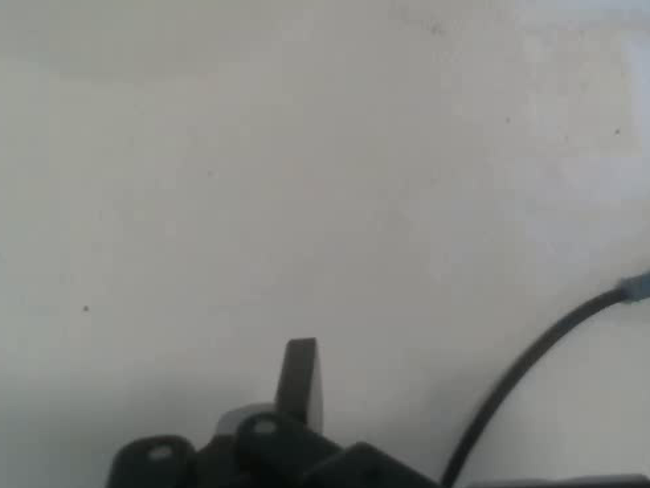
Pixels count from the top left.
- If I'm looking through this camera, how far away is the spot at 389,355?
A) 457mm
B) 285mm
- B
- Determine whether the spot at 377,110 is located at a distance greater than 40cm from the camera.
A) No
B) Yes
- A
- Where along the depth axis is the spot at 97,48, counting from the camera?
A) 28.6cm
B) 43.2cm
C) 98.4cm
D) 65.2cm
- A
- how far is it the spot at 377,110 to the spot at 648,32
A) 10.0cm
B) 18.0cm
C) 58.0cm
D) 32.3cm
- A
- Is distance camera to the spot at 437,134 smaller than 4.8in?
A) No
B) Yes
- A
